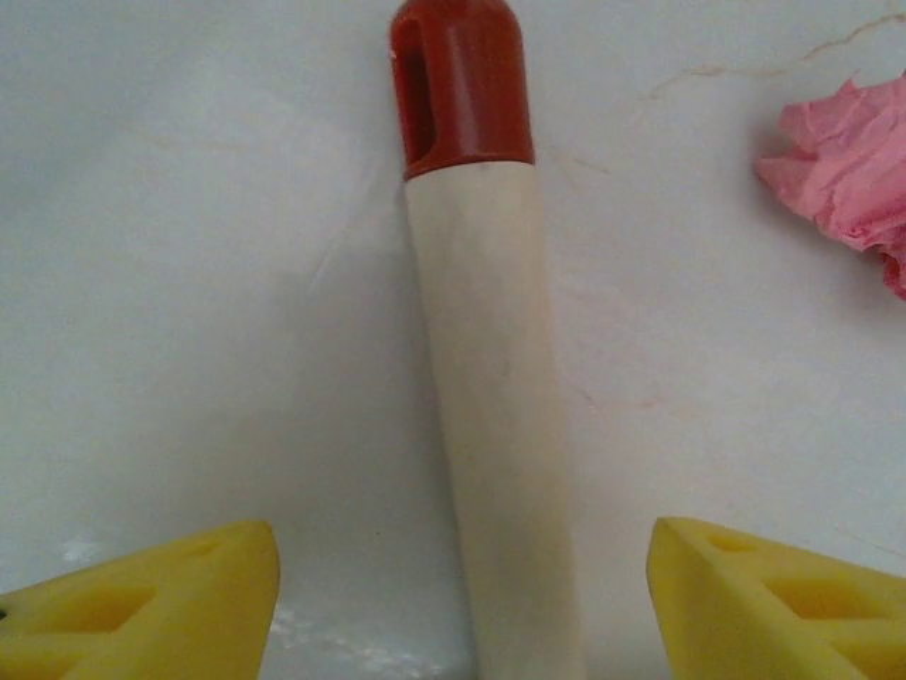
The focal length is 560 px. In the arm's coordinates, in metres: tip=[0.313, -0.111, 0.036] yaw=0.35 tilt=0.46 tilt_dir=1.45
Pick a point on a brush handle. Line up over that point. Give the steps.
Brush handle: at (489, 427)
Where the gripper would land: (449, 521)
Error right in the image ≈ 0.006 m
Error up in the image ≈ 0.019 m
Image right, in the arm's axes = (cos(yaw), sin(yaw)) = (cos(0.35), sin(0.35)) = (0.939, 0.343)
Image up, in the arm's axes = (-sin(yaw), cos(yaw)) = (-0.343, 0.939)
Move = error right * image right + error up * image up = 0.006 * (0.939, 0.343) + 0.019 * (-0.343, 0.939) = (-0.001, 0.020) m
Goal = tip + move = (0.313, -0.111) + (-0.001, 0.020) = (0.312, -0.091) m
Length of the move = sqrt((-0.001)^2 + 0.020^2) = 0.02002 m
Lined up before moving (within 0.02 m)? 0.02002 >= 0.02, so no
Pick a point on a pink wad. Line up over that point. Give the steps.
Pink wad: at (850, 176)
Where the gripper would land: (449, 521)
Error right in the image ≈ 0.076 m
Error up in the image ≈ 0.064 m
Image right, in the arm's axes = (cos(yaw), sin(yaw)) = (cos(0.35), sin(0.35)) = (0.939, 0.343)
Image up, in the arm's axes = (-sin(yaw), cos(yaw)) = (-0.343, 0.939)
Move = error right * image right + error up * image up = 0.076 * (0.939, 0.343) + 0.064 * (-0.343, 0.939) = (0.049, 0.086) m
Goal = tip + move = (0.313, -0.111) + (0.049, 0.086) = (0.362, -0.025) m
Length of the move = sqrt(0.049^2 + 0.086^2) = 0.099 m
Lined up before moving (within 0.02 m)? 0.099 >= 0.02, so no
